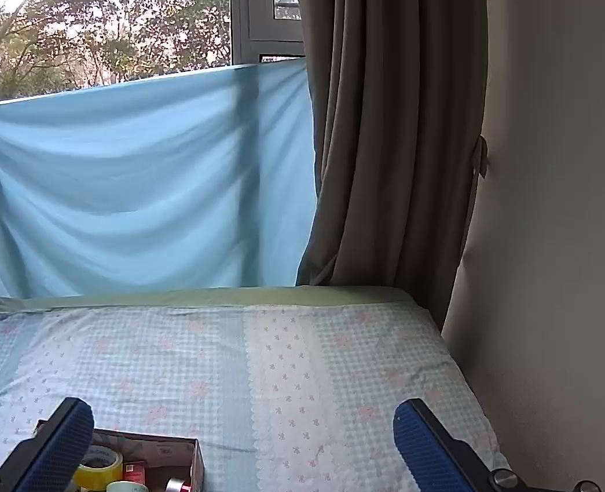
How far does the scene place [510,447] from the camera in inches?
28.09

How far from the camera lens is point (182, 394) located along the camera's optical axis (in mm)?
668

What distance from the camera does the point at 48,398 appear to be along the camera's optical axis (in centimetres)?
59.0

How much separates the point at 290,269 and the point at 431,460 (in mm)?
1181

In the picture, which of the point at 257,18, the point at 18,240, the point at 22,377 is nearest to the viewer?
the point at 22,377

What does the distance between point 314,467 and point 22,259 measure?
1.245m

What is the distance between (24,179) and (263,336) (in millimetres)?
957

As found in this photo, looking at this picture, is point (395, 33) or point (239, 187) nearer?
point (395, 33)

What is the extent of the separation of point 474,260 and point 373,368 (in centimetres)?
47.4

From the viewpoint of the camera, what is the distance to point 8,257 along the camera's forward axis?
3.351 feet

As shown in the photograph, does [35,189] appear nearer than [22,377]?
No

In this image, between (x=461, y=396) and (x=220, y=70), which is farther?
(x=220, y=70)

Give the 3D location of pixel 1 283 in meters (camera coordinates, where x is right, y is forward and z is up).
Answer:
(-1.216, 1.058, -0.103)

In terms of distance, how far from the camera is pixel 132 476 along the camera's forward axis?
452 mm

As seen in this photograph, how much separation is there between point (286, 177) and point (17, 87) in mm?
973

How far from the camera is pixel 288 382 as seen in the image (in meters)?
0.727

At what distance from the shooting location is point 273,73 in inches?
37.72

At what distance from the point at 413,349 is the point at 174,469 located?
62.0cm

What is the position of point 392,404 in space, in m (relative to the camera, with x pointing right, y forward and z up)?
(0.203, 0.688, -0.326)

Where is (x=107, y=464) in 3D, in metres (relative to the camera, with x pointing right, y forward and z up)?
(-0.334, 0.466, -0.380)

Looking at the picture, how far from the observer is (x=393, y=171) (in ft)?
3.040

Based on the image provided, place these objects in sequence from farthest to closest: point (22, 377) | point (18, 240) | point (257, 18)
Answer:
point (18, 240) > point (257, 18) > point (22, 377)

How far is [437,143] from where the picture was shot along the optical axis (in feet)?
3.025
